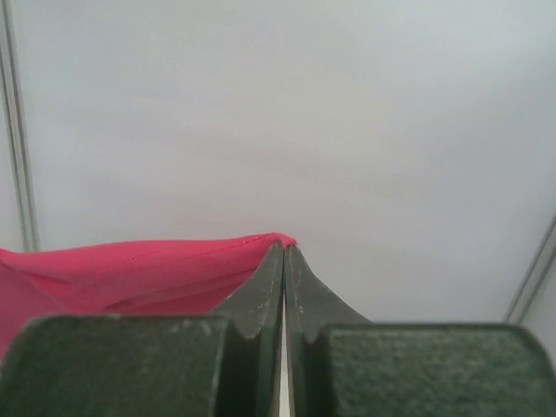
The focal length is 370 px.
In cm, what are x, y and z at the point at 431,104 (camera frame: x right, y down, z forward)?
(27.4, -18.6, 64.8)

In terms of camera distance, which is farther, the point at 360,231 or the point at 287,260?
the point at 360,231

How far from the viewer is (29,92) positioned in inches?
35.25

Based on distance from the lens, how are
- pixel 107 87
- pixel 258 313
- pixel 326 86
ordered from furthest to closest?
pixel 107 87, pixel 326 86, pixel 258 313

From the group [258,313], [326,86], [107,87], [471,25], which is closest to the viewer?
[258,313]

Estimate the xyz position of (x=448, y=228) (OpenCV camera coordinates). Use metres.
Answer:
(0.334, 0.040, 0.706)

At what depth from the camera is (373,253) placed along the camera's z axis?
0.77m

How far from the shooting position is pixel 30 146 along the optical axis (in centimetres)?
94.8

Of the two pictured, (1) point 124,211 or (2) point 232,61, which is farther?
(1) point 124,211

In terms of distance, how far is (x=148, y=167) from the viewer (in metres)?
0.87

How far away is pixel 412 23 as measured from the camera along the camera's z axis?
617 mm

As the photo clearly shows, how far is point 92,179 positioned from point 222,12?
0.52m

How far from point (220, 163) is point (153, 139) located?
0.17 m

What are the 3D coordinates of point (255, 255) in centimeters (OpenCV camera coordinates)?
(-0.9, 2.0, 15.2)

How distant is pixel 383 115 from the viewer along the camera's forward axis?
2.225 ft

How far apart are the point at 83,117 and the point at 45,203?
290mm

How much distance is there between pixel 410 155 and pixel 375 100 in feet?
0.40

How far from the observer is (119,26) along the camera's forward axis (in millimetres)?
777

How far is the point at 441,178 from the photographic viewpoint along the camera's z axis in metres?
0.68

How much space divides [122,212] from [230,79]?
0.44 metres

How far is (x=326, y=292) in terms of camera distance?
98 mm

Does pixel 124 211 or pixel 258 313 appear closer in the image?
pixel 258 313

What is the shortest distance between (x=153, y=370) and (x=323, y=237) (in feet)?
2.52
